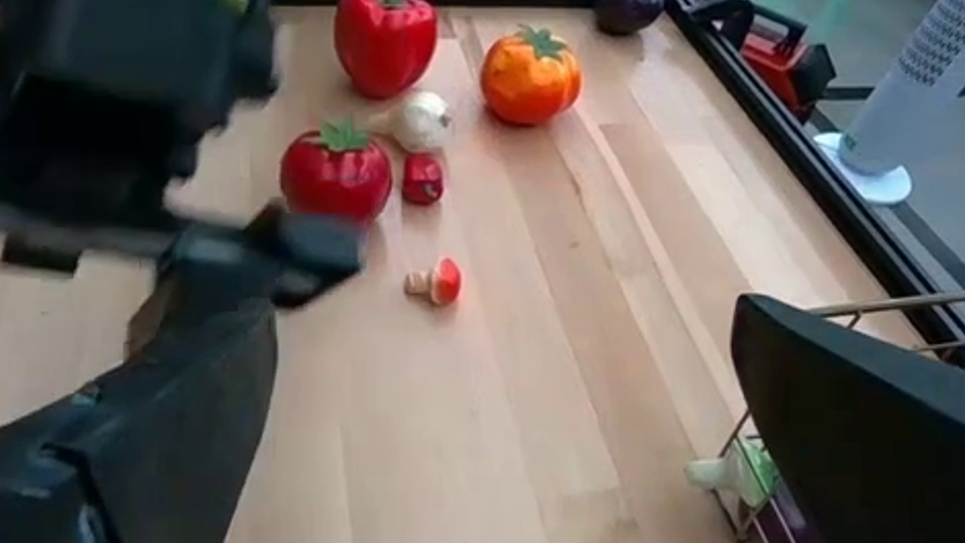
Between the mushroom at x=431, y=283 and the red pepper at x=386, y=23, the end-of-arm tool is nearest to the mushroom.
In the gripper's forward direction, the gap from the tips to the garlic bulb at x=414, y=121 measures 38.8cm.
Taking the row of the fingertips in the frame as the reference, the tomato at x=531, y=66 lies above it.
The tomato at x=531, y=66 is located 43.6cm from the end effector's fingertips.
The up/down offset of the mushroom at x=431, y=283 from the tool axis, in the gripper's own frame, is 12.6cm down.
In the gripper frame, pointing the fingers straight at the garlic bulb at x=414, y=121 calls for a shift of 2.5cm to the left and 4.8cm down.
